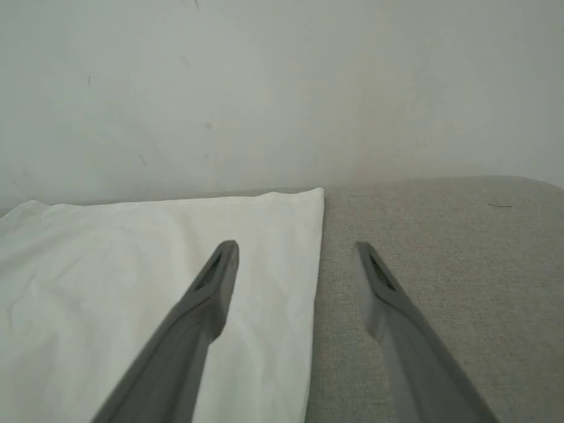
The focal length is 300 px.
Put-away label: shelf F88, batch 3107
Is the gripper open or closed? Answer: The gripper is open.
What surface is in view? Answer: A grey, fabric-like surface
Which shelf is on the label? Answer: Shelf F88
Need depth of the white cloth located at (121,286) from the camera. A rough figure will do. Answer: The camera is 23 cm from the white cloth located at (121,286).
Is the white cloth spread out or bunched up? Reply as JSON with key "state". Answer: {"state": "spread out"}
What is the distance between the camera and the pale wall located at (298,85)? A rough figure will do. Answer: The pale wall located at (298,85) sits about 41 cm away.
